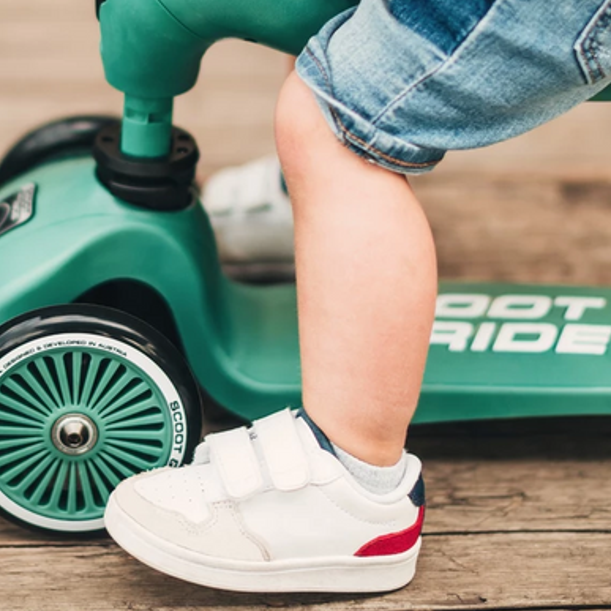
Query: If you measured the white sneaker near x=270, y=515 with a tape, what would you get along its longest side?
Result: 14.1 centimetres
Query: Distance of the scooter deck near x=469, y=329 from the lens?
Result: 116.4 centimetres
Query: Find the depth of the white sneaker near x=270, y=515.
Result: 103.9 centimetres
